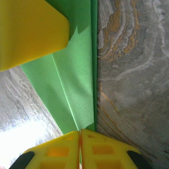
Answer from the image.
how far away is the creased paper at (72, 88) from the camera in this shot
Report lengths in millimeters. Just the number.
87
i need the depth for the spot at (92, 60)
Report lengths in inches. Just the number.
3.0
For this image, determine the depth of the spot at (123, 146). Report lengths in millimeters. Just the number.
68
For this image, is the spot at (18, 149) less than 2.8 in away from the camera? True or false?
False.
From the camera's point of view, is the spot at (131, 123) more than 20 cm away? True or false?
False.
